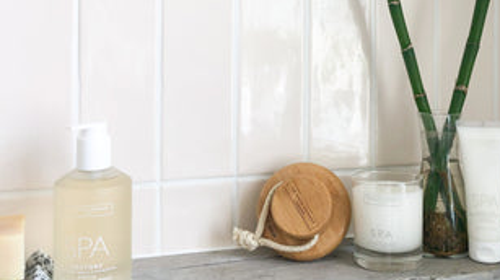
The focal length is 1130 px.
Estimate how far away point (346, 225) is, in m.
1.170
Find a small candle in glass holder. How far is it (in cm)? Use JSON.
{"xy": [388, 215], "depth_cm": 111.3}
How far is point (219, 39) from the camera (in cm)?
118.3
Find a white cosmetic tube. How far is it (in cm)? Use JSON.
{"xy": [484, 186], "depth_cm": 114.2}
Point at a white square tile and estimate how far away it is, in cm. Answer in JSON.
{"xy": [119, 21], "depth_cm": 114.6}
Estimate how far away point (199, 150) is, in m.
1.175
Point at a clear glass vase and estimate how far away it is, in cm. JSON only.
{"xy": [442, 188], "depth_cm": 116.9}
